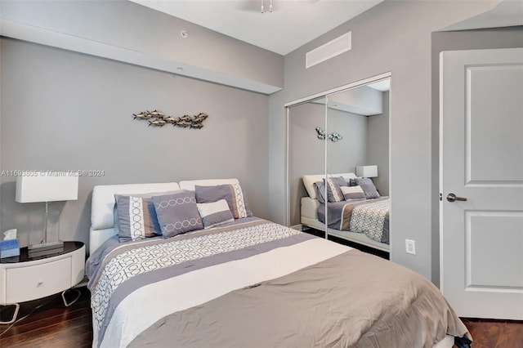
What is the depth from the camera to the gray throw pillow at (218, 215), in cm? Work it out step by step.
Edges: (200, 216), (229, 208)
Physical span parallel to the image plane: about 30.7 cm
Apparent span = sqrt((229 - 200)^2 + (216 - 208)^2) = 30 px
Focal length: about 240 px
Depth = focal length * physical span / apparent span = 240 * 30.7 / 30 = 245.6 cm
